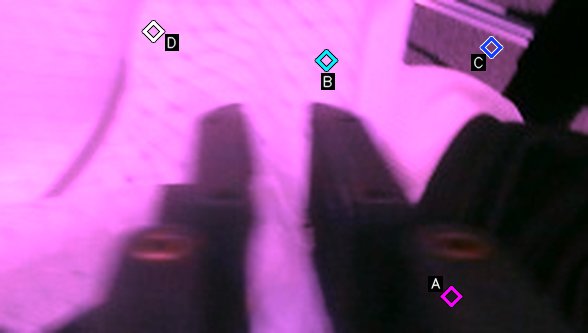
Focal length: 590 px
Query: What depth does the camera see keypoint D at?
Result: That's 13.9cm.
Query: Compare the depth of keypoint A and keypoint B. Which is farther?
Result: Keypoint B is deeper.
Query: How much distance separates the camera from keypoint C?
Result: About 122.7cm from the camera.
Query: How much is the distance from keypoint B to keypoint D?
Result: About 4.3cm apart.
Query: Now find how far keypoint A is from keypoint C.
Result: roughly 124.8cm
